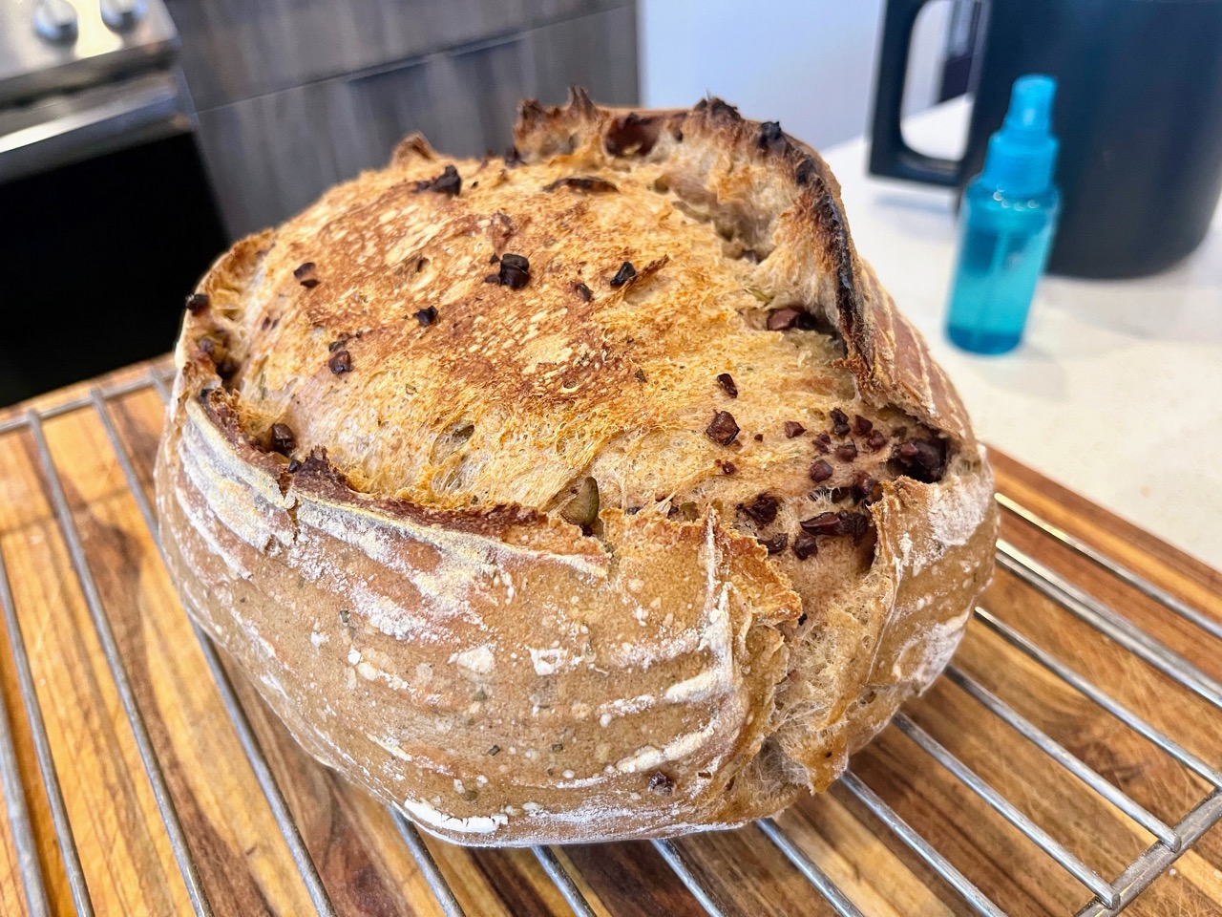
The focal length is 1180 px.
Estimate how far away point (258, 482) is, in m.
0.341
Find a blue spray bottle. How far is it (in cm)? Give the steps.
Position in the image: (1007, 223)
Opposite edges: (980, 351), (1039, 77)
Apparent span = sqrt((1039 - 980)**2 + (351 - 77)**2) = 280 px
Physical span ~ 12.2 cm
Depth = focal length * physical span / apparent span = 1180 * 12.2 / 280 = 51.4 cm
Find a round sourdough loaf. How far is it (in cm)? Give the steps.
Position in the image: (572, 477)
Opposite edges: (169, 428), (994, 532)
Apparent span = sqrt((994 - 169)**2 + (532 - 428)**2) = 832 px
Physical span ~ 23.6 cm
Depth = focal length * physical span / apparent span = 1180 * 23.6 / 832 = 33.5 cm
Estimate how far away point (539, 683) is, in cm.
31.0
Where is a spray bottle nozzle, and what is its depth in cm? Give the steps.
Position in the image: (1024, 140)
Opposite edges: (1013, 195), (1039, 74)
Apparent span = sqrt((1039 - 1013)**2 + (195 - 74)**2) = 124 px
Physical span ~ 5.0 cm
Depth = focal length * physical span / apparent span = 1180 * 5.0 / 124 = 47.6 cm
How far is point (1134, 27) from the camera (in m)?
0.498
